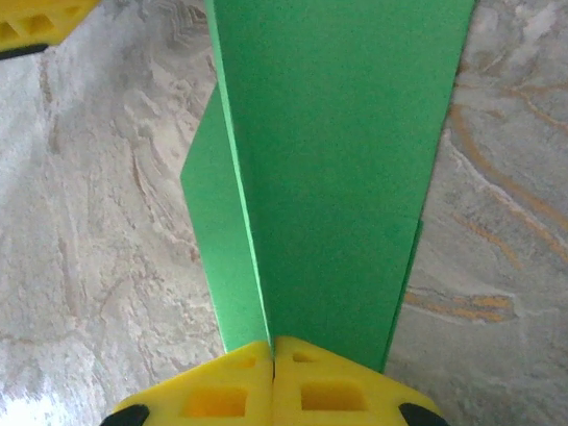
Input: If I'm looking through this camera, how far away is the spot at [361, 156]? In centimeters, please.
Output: About 11.6 cm
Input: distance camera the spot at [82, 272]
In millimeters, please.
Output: About 177 mm
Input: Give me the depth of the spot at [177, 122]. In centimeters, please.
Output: About 17.1 cm
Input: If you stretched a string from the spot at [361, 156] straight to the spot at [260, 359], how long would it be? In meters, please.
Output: About 0.063 m
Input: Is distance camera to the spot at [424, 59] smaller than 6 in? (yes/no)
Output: Yes
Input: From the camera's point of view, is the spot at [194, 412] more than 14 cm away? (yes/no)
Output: No
